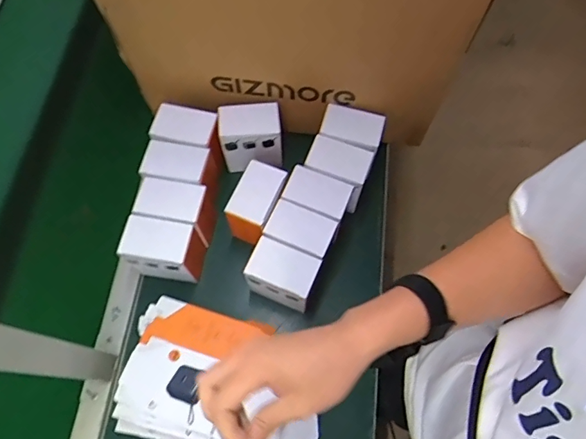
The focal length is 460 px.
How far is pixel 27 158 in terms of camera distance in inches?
30.47

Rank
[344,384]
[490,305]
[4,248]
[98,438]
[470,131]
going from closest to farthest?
1. [344,384]
2. [490,305]
3. [98,438]
4. [4,248]
5. [470,131]

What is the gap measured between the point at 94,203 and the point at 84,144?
100mm

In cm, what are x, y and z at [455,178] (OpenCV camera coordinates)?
(60.0, -15.3, 167.9)

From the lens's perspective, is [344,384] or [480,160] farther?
[480,160]

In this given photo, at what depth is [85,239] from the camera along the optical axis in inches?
30.94

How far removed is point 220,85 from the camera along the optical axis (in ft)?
2.48

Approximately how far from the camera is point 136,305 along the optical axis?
28.86 inches

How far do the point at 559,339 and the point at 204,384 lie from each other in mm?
264

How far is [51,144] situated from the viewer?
773mm

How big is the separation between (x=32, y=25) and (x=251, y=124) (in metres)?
0.56

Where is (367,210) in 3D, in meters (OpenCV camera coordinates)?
(0.126, -0.015, 0.767)

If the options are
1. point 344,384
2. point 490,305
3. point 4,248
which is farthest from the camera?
point 4,248

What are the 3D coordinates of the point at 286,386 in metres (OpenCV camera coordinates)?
(-0.005, 0.129, 0.354)

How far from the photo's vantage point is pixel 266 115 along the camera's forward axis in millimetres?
727

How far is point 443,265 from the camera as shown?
1.488 feet

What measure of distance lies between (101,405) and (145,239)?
25.8cm

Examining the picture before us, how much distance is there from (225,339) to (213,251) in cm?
16.5

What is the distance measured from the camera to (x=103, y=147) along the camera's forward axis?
30.80 inches

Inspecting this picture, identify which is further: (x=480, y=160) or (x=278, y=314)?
(x=480, y=160)

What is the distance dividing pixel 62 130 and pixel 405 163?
3.815ft

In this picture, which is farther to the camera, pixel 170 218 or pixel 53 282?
pixel 53 282

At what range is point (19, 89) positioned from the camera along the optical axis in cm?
91.2
